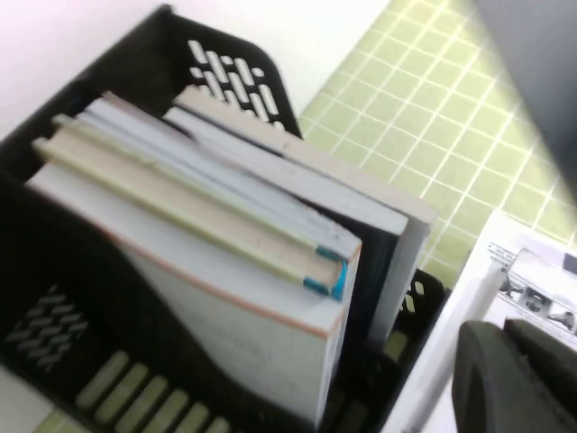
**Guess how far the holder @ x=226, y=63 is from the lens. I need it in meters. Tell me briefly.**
Seen from the camera, the holder @ x=226, y=63 lies at a depth of 0.418 m.

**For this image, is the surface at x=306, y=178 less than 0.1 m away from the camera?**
No

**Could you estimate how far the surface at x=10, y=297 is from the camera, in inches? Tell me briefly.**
Looking through the camera, the surface at x=10, y=297 is about 16.1 in away.

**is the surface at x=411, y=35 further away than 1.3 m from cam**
No

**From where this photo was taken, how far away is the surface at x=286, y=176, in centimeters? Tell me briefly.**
Along the camera's viewing axis, the surface at x=286, y=176 is 30.7 cm out.

